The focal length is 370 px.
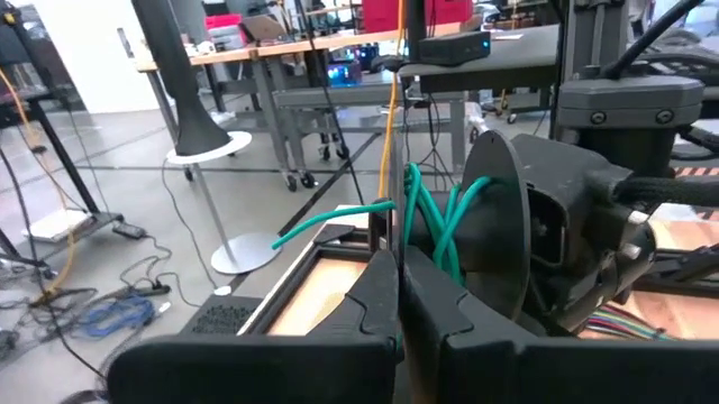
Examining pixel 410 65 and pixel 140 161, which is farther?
pixel 140 161

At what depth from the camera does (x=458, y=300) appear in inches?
2.85

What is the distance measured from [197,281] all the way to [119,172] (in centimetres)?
239.7

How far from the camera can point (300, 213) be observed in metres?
2.36

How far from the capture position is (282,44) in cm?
222.1

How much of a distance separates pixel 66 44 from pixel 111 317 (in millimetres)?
4894

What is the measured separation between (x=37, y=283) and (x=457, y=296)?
275.0 centimetres

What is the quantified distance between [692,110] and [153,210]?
10.122 feet

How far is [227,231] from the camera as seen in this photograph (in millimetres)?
2285

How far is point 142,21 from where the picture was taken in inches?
56.44

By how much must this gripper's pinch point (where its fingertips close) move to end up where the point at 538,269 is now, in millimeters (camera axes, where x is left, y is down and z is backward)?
(-73, 11, -61)

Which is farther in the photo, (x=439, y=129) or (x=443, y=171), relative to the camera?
(x=443, y=171)

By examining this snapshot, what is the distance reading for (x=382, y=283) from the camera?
0.266ft

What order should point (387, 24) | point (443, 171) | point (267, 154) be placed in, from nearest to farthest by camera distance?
point (387, 24) → point (443, 171) → point (267, 154)

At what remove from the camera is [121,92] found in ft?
16.76

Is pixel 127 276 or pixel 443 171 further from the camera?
pixel 443 171

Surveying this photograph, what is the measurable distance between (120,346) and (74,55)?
5.10 meters

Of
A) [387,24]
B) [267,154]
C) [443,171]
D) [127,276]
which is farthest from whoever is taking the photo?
[267,154]

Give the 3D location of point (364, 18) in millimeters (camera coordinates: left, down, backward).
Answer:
(-10, -957, -1848)

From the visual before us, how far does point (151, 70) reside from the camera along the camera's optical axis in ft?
8.66

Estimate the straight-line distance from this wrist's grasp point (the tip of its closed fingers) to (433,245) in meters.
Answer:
0.03

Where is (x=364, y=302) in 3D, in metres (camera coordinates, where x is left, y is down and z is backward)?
(0.000, 0.019, -0.071)

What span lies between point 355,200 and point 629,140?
7.388 feet

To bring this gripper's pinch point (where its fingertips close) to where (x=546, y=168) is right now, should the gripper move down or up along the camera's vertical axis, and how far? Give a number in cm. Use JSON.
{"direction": "up", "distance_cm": 3.5}

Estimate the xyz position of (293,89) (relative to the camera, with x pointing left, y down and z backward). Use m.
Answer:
(0.467, -0.791, -2.466)

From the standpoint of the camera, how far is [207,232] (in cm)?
232.3

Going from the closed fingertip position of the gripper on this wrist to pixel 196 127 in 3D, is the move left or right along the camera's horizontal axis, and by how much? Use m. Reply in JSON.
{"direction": "left", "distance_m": 0.760}
